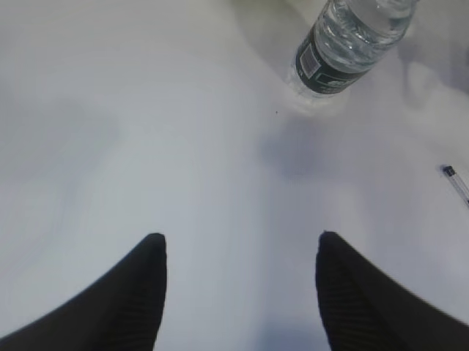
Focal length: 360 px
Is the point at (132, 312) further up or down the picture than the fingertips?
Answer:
down
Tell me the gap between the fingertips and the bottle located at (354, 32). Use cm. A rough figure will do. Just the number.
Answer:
20
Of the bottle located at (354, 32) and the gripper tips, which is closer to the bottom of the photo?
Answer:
the gripper tips
